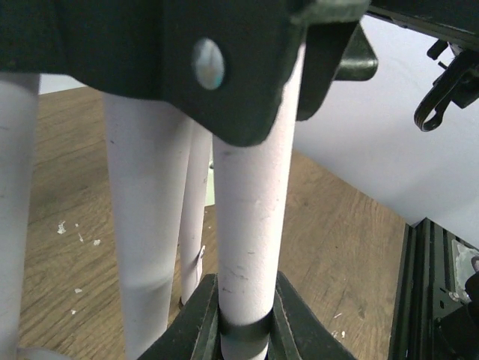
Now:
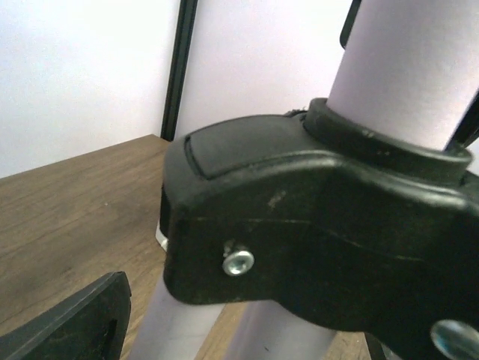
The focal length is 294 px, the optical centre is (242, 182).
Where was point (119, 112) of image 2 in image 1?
hidden
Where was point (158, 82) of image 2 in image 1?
hidden
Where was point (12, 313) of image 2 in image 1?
[36, 218]
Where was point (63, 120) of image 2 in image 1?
hidden
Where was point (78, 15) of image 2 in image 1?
out of view
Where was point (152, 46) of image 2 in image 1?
out of view
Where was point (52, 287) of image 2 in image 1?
[71, 201]
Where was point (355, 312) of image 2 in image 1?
moved
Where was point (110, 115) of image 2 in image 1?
hidden
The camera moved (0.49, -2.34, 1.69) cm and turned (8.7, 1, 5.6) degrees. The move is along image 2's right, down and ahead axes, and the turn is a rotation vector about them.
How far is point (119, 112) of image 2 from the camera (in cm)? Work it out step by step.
Match in image 1: hidden, so can't triangulate
Depth by eye ~ 67.8 cm
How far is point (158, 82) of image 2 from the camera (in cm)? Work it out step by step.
Match in image 1: hidden, so can't triangulate
Depth by eye ~ 74.9 cm
